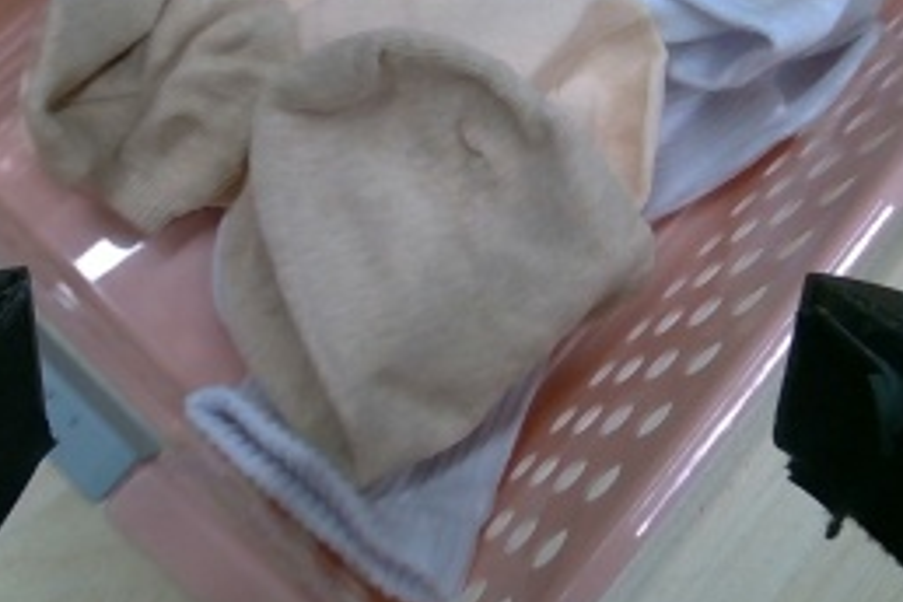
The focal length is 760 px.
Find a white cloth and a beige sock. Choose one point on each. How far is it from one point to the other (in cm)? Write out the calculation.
White cloth: pixel (768, 26), depth: about 18.2 cm
Beige sock: pixel (435, 229), depth: about 17.0 cm
Gap across the image: about 9.6 cm
Depth gap = 18.2 - 17.0 = 1.2 cm
Distance = sqrt(gap across the image^2 + depth gap^2) = sqrt(9.6^2 + 1.2^2) = 9.7 cm
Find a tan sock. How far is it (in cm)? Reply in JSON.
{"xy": [526, 1], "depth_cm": 19.1}
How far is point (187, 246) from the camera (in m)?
0.213
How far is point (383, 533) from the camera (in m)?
0.160
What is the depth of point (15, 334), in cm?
8.1
